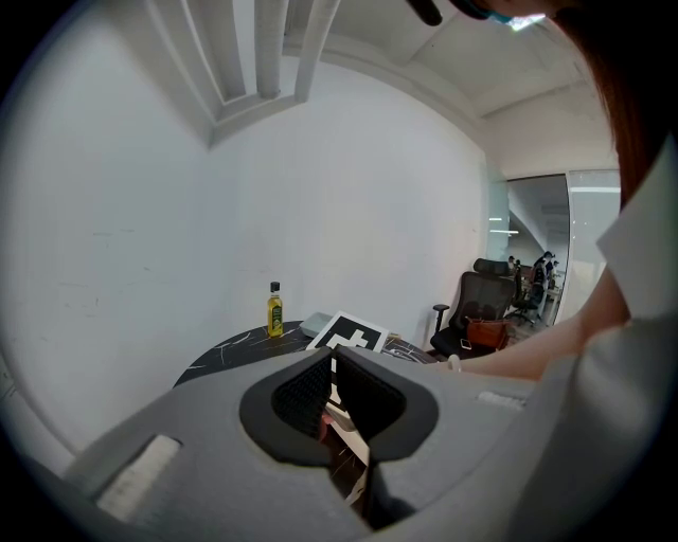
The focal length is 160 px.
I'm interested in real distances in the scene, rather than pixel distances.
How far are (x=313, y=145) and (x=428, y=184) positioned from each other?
0.95 meters

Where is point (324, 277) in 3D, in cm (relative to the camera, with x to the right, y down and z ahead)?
(-7.4, 5.2, 99.3)

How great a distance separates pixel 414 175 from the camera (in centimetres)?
106.9

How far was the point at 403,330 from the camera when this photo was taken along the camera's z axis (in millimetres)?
1268

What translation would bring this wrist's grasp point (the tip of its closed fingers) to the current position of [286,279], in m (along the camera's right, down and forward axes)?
(-0.305, 0.008, 0.818)

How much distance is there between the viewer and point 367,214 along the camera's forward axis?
1005 millimetres

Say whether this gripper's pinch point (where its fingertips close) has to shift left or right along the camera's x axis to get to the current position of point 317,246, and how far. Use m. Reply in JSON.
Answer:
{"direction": "left", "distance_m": 0.123}

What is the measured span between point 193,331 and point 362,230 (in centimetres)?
126.1

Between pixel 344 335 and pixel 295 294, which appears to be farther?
pixel 295 294

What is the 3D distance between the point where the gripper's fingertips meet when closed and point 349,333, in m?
0.05

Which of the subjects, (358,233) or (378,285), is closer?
(358,233)

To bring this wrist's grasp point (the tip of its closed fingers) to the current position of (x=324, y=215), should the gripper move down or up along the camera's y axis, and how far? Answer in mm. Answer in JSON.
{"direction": "up", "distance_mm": 379}

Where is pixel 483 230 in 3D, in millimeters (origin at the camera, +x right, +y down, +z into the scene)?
(1745, -469, 1477)

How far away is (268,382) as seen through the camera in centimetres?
6.0

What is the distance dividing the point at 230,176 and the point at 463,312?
213.0cm

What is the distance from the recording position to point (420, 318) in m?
1.31

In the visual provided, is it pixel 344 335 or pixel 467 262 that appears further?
pixel 467 262

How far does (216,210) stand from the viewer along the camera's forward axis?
0.74m

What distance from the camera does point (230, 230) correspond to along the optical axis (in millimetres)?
788

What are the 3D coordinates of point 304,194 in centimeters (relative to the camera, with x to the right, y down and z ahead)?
(-18.6, -44.1, 87.4)

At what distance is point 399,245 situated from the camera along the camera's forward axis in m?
1.12

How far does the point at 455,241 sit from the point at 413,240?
562 millimetres

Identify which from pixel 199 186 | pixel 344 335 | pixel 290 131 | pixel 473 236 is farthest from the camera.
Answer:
pixel 473 236

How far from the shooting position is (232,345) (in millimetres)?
463

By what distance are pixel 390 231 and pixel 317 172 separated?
622 millimetres

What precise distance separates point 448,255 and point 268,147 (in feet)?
5.40

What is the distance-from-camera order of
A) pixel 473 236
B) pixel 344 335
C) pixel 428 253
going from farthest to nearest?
1. pixel 473 236
2. pixel 428 253
3. pixel 344 335
